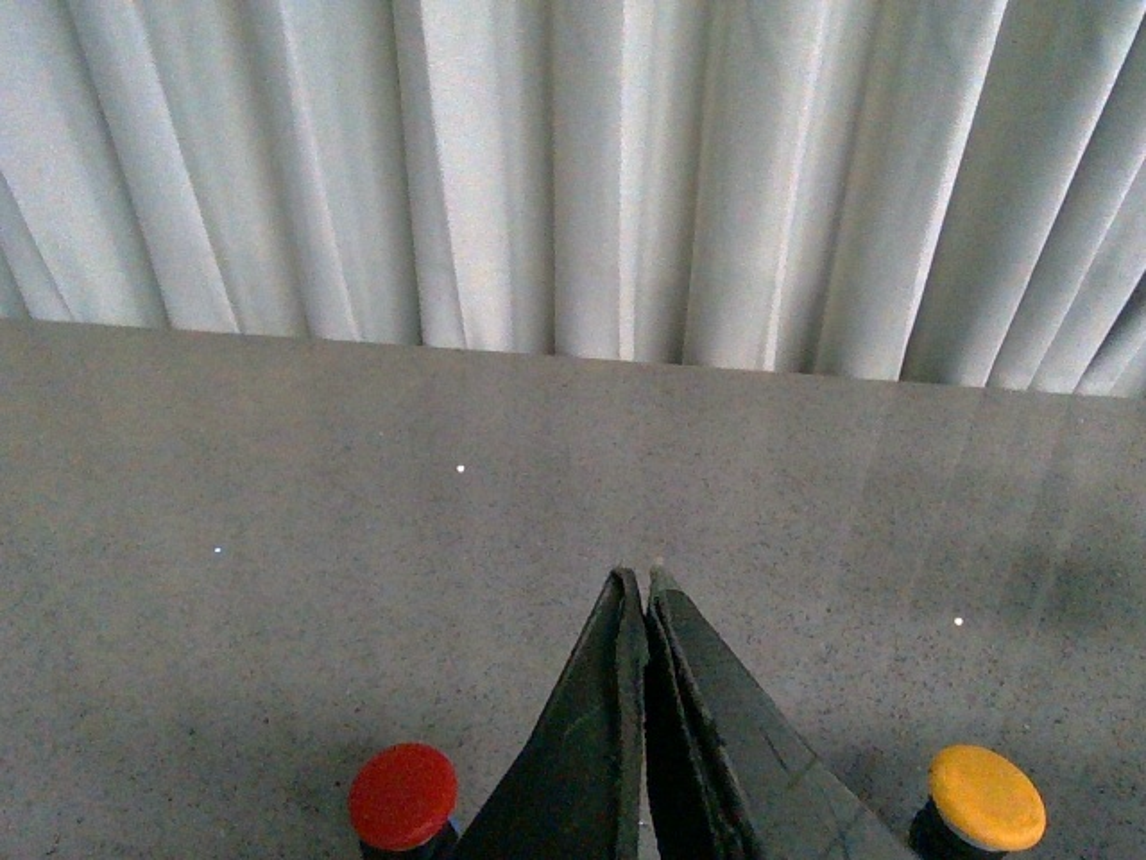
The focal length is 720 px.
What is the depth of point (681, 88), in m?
0.578
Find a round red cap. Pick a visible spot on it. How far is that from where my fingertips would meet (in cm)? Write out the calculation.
Where the fingertips would meet: at (634, 591), depth ≈ 10.2 cm
Round red cap: at (403, 796), depth ≈ 24.9 cm
Ahead = object depth - fingertip depth = 24.9 - 10.2 = 14.7 cm
Right of the fingertips ≈ -6.8 cm
Down from the fingertips ≈ 10.3 cm
Total distance = sqrt(ahead^2 + right^2 + down^2) = sqrt(14.7^2 + (-6.8)^2 + 10.3^2) = 19.2 cm
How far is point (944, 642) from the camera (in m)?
0.403
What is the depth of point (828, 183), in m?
0.604
